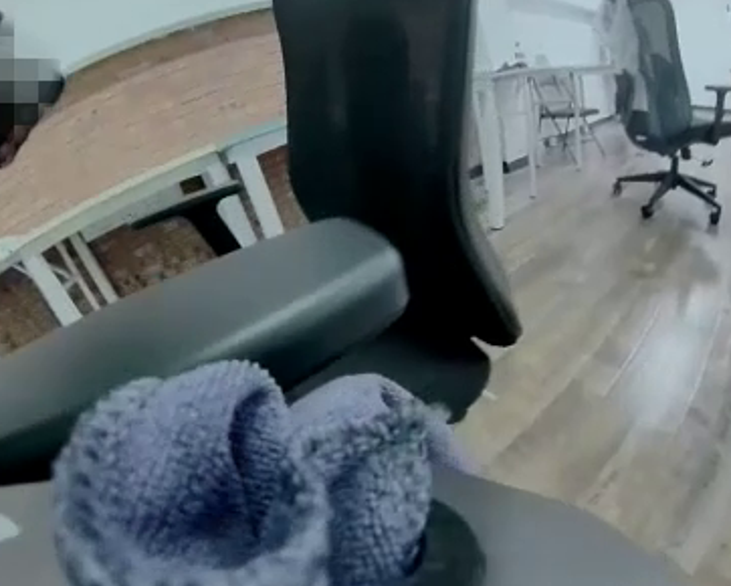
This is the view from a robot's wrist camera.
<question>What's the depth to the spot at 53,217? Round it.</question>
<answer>Approx. 40in.</answer>
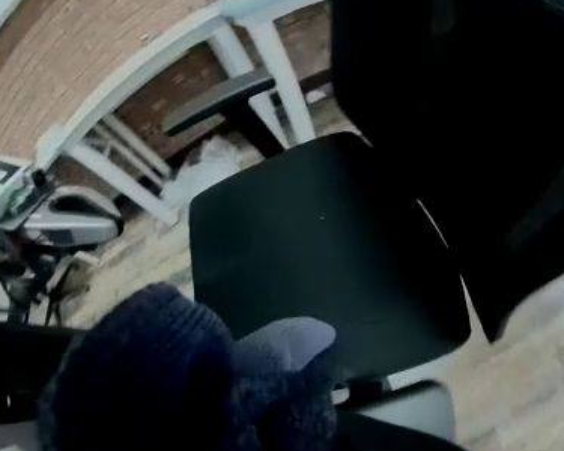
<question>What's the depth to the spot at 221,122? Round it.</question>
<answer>Approx. 60in.</answer>
